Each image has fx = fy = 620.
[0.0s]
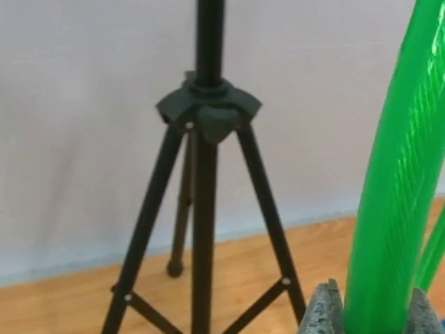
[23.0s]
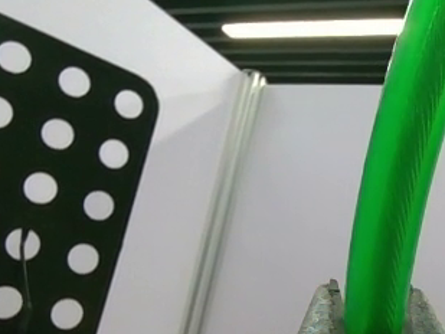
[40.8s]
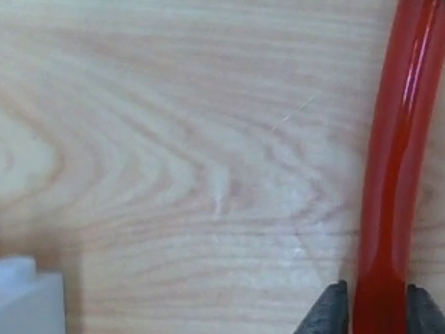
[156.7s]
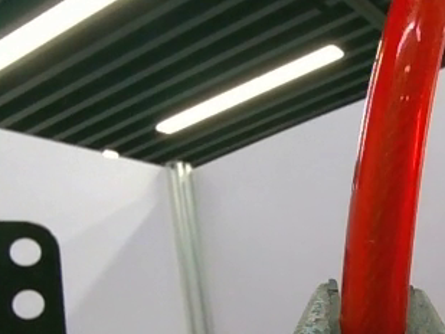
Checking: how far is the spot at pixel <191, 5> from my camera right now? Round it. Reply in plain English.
The spot at pixel <191, 5> sits about 271 cm away.
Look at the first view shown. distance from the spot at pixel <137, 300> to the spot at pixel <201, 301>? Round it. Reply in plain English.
The distance is about 7 cm.
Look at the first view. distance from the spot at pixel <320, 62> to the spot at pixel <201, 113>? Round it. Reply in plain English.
About 32 cm, straight-line.
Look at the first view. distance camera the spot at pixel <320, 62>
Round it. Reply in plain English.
Estimated at 71 cm.
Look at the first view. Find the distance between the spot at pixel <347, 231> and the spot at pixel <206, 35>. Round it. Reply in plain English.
Close to 45 cm.
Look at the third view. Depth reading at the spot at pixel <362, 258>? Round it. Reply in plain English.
It's 13 cm away.
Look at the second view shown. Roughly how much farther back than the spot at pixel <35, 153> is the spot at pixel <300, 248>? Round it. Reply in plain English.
The spot at pixel <300, 248> is 51 cm farther back.
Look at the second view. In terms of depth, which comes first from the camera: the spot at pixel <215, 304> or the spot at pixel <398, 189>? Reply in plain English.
The spot at pixel <398, 189> is the nearer one.
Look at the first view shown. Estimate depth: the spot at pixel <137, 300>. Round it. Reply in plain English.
Depth: 53 cm.
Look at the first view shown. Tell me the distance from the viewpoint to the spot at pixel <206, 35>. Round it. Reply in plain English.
Somewhere near 42 cm.
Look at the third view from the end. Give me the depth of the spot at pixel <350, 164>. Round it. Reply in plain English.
Roughly 101 cm.
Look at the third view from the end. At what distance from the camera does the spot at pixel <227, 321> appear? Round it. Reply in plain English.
The depth is 105 cm.
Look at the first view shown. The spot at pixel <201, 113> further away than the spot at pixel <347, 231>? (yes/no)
No
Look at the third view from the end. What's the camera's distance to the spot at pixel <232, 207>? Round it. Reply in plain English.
About 111 cm from the camera.
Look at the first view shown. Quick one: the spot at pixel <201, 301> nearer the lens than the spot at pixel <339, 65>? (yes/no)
Yes
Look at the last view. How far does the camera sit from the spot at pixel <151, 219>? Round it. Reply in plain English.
The depth is 112 cm.
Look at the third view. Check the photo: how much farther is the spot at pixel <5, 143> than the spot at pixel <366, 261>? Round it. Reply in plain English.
4 cm more distance.
